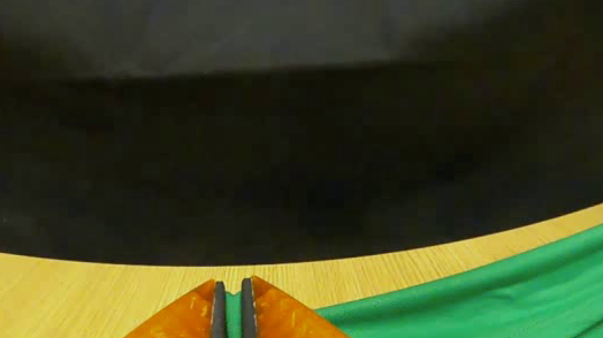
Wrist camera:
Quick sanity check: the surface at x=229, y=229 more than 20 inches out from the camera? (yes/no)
no
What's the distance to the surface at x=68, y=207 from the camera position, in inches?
12.2
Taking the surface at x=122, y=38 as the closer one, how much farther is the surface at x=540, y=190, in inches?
4.5
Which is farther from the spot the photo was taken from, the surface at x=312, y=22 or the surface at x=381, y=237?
surface at x=381, y=237
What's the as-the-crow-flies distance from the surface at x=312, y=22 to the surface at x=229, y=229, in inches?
8.6
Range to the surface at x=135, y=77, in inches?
10.6
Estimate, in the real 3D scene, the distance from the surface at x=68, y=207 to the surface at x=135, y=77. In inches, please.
6.6
